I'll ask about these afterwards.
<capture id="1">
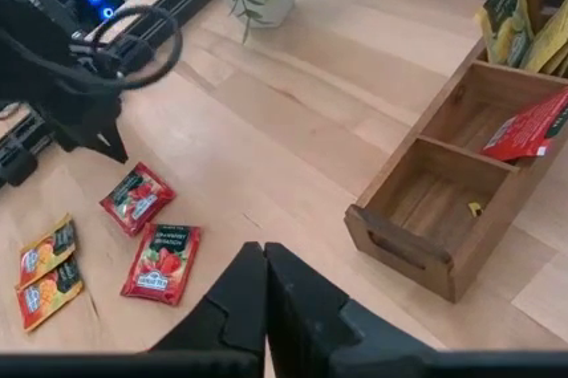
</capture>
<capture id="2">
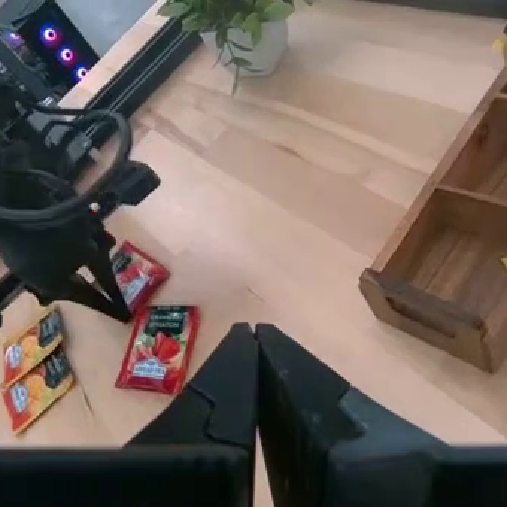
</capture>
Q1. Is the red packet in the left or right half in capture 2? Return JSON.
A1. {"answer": "left"}

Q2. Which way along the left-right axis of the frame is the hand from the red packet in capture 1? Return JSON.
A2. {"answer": "right"}

